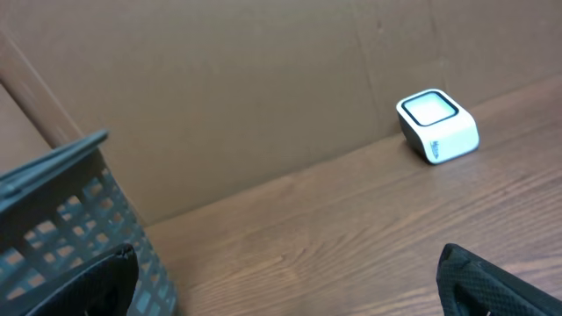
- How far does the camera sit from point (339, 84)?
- Looks like 60.6 cm.
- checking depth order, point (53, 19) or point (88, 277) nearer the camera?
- Point (88, 277), by the look of it.
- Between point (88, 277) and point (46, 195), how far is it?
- They're about 23.3 cm apart.
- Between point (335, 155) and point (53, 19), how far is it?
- It's about 64.9 cm.
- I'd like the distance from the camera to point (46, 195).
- 24.6 cm or so.
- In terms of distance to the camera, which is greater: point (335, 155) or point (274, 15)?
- Point (335, 155).
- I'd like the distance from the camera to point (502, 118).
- Estimated at 53.1 cm.
